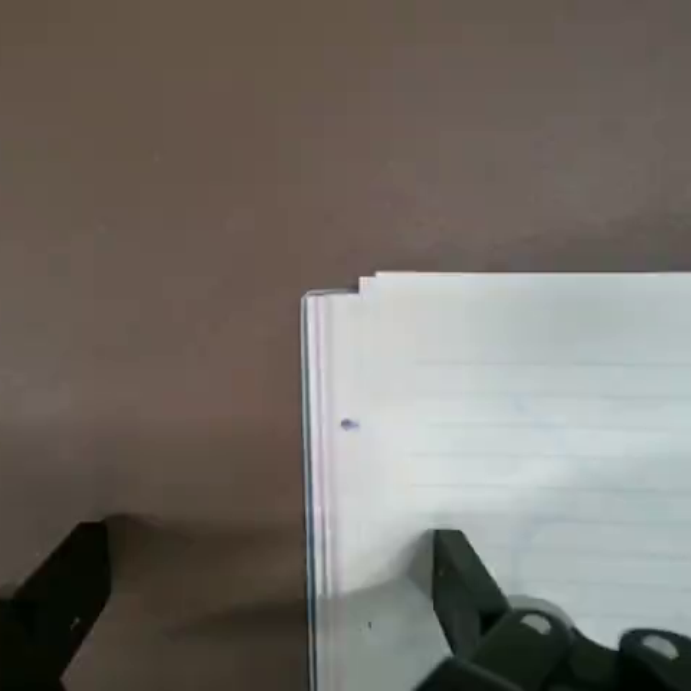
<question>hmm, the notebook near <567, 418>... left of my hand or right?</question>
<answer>Right.</answer>
